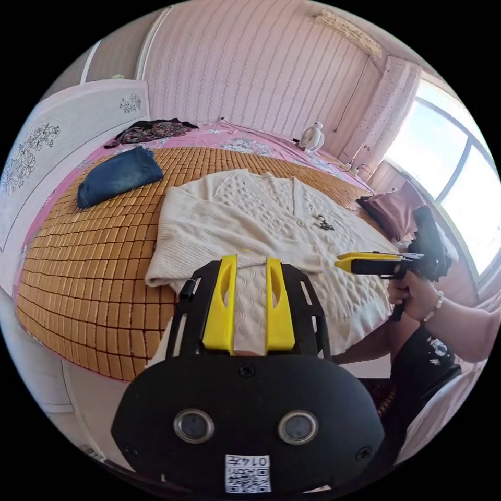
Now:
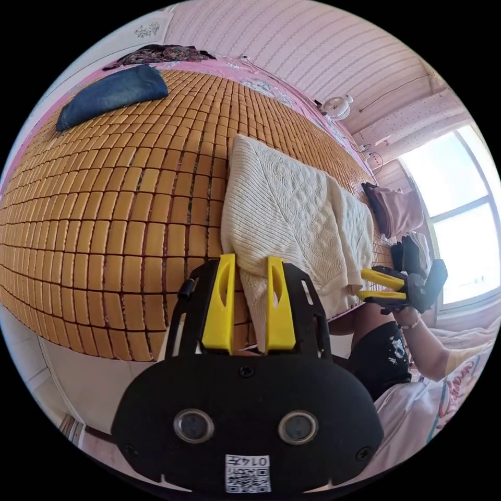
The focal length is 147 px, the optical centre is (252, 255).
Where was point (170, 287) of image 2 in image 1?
hidden
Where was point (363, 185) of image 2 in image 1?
[358, 200]
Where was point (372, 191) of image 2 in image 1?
[367, 203]
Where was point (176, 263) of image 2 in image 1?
hidden
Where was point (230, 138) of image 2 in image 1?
hidden
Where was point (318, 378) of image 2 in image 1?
on the gripper
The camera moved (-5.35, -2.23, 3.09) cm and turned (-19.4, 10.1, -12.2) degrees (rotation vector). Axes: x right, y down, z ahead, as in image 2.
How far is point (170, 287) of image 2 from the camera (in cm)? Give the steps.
Same point in image 1: hidden, so can't triangulate
Estimated depth ~ 13.8 cm
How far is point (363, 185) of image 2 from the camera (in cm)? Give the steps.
Same point in image 1: (358, 200)
Lens distortion: too large to triangulate
Estimated depth ~ 58.5 cm
